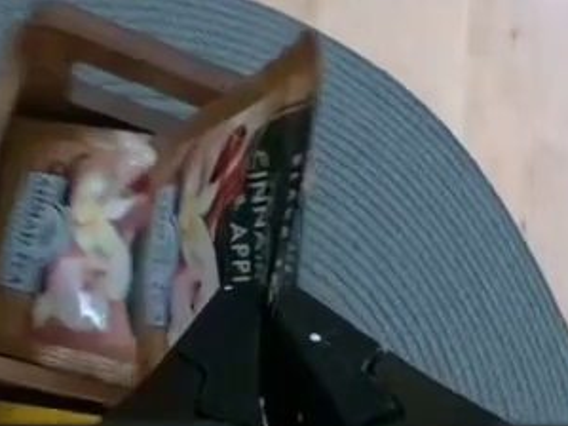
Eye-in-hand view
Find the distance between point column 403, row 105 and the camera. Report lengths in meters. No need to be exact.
0.28 m.
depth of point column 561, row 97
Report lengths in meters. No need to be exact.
0.35 m.
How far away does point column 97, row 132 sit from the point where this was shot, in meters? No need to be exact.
0.16 m.
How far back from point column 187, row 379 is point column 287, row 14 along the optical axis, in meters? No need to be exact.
0.20 m.
